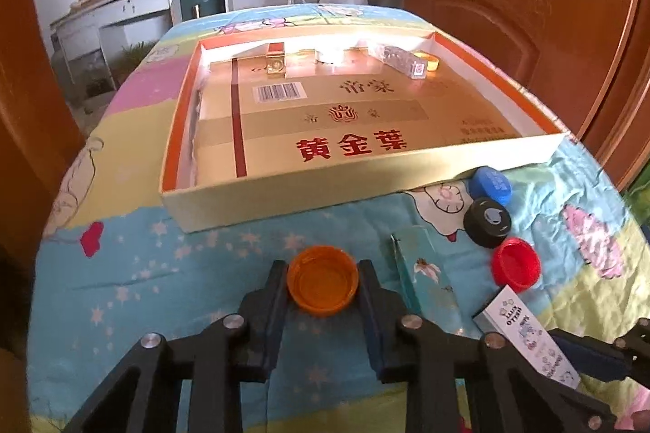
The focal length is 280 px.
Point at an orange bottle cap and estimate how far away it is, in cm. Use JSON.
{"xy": [323, 281], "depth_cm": 11.7}
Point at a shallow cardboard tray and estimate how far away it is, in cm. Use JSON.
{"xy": [281, 193], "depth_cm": 13.3}
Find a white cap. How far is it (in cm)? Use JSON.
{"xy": [329, 55], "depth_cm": 26.4}
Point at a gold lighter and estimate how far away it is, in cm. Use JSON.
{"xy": [277, 61], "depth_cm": 23.3}
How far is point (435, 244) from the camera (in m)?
0.14
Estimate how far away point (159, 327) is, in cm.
10.1
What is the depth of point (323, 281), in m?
0.12
